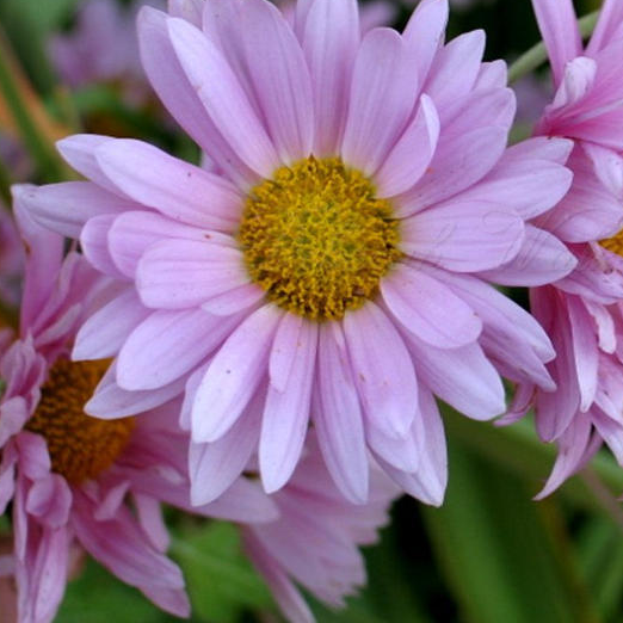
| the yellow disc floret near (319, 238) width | 1.7 cm. |
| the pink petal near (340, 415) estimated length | 1.9 cm. |
